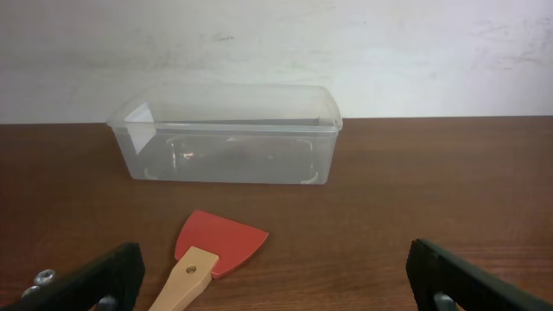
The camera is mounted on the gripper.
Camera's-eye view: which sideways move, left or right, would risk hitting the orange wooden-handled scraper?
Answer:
left
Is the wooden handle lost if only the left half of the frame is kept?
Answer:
no
